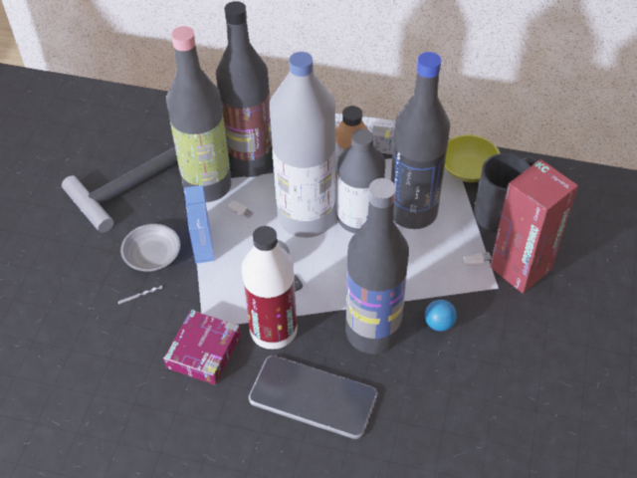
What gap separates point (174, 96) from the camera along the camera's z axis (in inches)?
50.39

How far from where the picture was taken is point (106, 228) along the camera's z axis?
54.87 inches

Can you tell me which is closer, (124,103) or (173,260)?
(173,260)

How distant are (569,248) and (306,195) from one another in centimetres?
40.1

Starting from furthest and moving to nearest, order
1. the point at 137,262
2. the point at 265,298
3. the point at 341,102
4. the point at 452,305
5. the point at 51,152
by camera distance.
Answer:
the point at 341,102
the point at 51,152
the point at 137,262
the point at 452,305
the point at 265,298

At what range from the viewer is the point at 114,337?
1.285 meters

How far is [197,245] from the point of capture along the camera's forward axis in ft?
4.350

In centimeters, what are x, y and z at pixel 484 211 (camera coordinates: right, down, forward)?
(24.5, -4.1, 137.0)

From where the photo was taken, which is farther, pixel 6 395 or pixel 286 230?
pixel 286 230

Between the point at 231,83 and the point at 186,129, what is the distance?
0.302 feet

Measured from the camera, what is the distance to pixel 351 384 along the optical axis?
4.020 feet

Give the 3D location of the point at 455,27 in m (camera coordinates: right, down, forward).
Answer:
(0.250, -0.387, 1.692)

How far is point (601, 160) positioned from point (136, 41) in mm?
981

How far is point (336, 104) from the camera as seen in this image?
1.918 metres

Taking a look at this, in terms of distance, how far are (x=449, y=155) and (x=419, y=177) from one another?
0.610ft

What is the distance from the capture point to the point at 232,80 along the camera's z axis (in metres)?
1.310

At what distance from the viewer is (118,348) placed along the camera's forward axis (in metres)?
1.274
